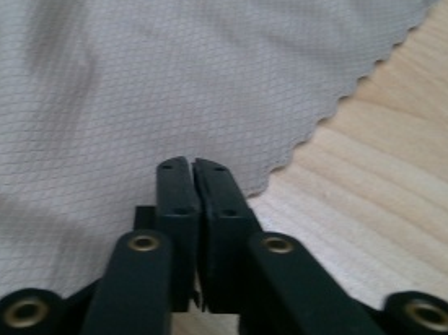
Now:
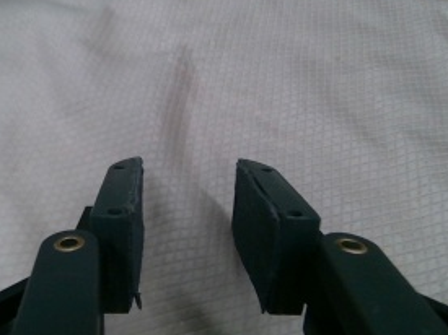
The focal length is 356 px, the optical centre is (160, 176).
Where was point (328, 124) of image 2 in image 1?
[173, 51]
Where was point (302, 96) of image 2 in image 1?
[153, 24]
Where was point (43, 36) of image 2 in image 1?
out of view
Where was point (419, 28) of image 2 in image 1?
out of view
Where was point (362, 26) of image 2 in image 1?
out of view
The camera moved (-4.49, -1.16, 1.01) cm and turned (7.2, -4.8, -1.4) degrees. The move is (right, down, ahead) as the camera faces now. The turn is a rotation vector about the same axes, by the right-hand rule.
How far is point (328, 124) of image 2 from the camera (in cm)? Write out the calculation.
In image 1: (173, 51)
Lens distortion: small
Without the rotation = (173, 51) rotated by (-7.2, 4.8, 1.4) degrees = (205, 99)
Parallax in x = 205 - 328 = -123 px
Pixels from centre = 205 - 160 = 45 px
Depth = (focal length · move right - pixels from centre · move ahead) / parallax = (356 · (-4.49) - 45 · 1.01) / (-123) = (-1598.44 - 45.45) / (-123) = -1643.89 / (-123) = 13.4 cm
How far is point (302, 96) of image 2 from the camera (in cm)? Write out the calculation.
In image 1: (153, 24)
Lens distortion: small
Without the rotation = (153, 24) rotated by (-7.2, 4.8, 1.4) degrees = (186, 74)
Parallax in x = 186 - 302 = -116 px
Pixels from centre = 186 - 160 = 26 px
Depth = (focal length · move right - pixels from centre · move ahead) / parallax = (356 · (-4.49) - 26 · 1.01) / (-116) = (-1598.44 - 26.26) / (-116) = -1624.7 / (-116) = 14.0 cm
